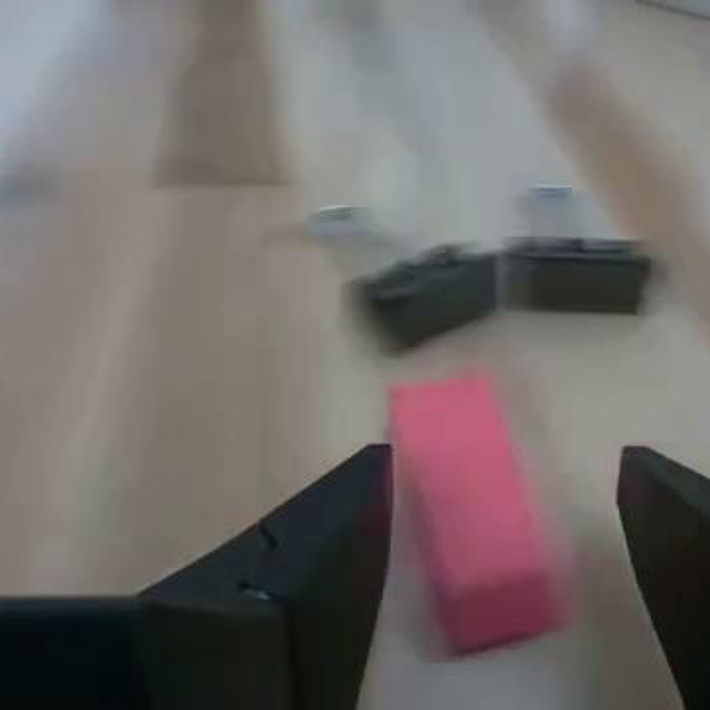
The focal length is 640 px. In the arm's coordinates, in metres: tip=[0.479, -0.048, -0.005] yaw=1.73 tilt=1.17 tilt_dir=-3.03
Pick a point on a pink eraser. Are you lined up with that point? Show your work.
Pink eraser: at (476, 507)
Going straight down, the gripper lands at: (503, 484)
Error right in the image ≈ -0.005 m
Error up in the image ≈ -0.005 m
Image right, in the arm's axes = (cos(yaw), sin(yaw)) = (cos(1.73), sin(1.73)) = (-0.159, 0.987)
Image up, in the arm's axes = (-sin(yaw), cos(yaw)) = (-0.987, -0.159)
Move = error right × image right + error up × image up = -0.005 × (-0.159, 0.987) + (-0.005) × (-0.987, -0.159) = (0.006, -0.004) m
Target = tip + move = (0.479, -0.048) + (0.006, -0.004) = (0.485, -0.052) m
Distance to move = √(0.006² + (-0.004)²) = 0.007 m
Lined up (within 0.02 m)? 0.007 < 0.02, so yes
